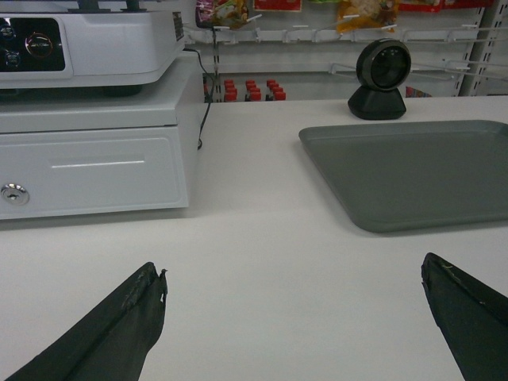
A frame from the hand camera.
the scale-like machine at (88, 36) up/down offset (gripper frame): 0.051 meters up
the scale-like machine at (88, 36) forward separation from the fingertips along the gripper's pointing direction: 0.193 meters
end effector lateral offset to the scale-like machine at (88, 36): 0.135 meters to the left
